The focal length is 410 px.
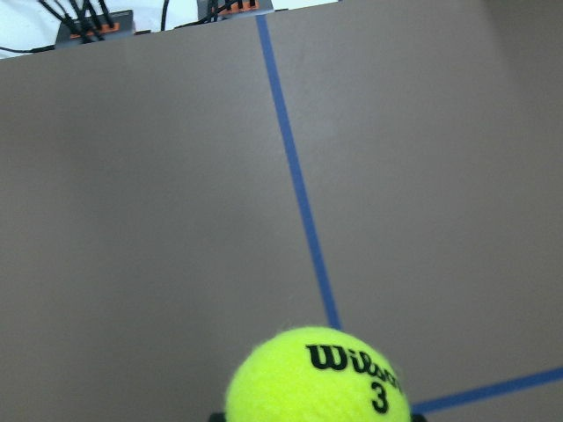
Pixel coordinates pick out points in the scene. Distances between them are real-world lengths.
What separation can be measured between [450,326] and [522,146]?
0.611 feet

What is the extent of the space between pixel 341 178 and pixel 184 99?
168mm

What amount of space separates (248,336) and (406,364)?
0.13m

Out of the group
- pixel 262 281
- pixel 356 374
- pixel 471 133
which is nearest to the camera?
pixel 356 374

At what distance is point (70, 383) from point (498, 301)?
1.195 ft

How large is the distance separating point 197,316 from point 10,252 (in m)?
0.17

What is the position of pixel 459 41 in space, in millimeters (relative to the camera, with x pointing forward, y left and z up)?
(414, -182, 172)

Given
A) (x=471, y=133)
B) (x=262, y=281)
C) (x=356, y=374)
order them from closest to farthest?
(x=356, y=374), (x=262, y=281), (x=471, y=133)

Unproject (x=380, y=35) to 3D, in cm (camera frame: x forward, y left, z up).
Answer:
(41.3, -10.1, 17.7)

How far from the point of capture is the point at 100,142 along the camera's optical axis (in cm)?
37.7

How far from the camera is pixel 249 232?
36.0 centimetres

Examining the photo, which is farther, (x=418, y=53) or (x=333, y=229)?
(x=418, y=53)

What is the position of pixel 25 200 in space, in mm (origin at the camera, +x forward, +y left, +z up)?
(361, 229, 8)

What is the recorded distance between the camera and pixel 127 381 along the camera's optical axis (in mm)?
329

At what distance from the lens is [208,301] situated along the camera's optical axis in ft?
1.13

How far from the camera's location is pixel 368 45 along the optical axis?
0.41m

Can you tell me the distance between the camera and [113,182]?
36.8 cm

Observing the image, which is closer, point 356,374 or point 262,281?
point 356,374

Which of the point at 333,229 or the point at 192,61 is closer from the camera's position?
the point at 333,229

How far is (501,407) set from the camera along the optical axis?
0.33 m

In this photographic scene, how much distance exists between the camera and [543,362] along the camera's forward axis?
34.0cm

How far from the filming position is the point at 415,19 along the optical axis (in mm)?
418

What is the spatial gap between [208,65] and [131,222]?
0.558 feet
